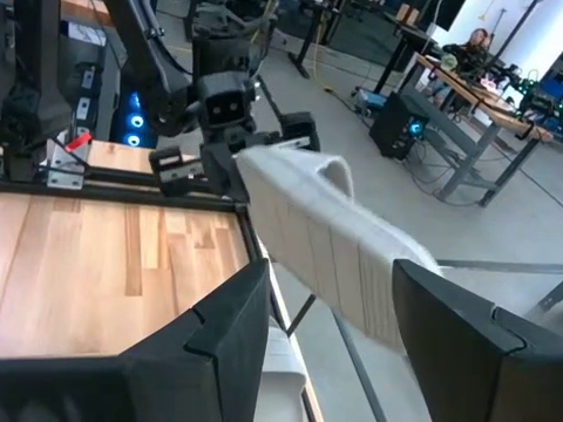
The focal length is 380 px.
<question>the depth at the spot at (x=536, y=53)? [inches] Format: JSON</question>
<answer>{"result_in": 140.5}</answer>
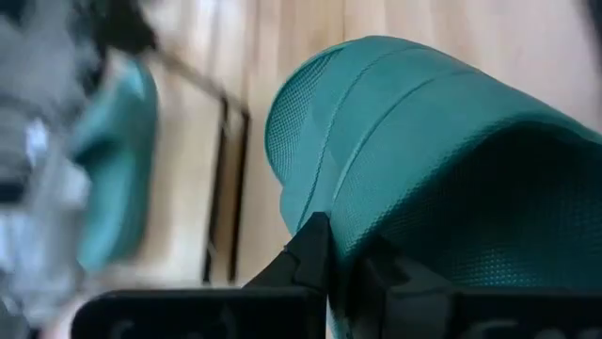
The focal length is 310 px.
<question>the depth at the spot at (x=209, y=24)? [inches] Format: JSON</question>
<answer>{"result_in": 17.7}</answer>
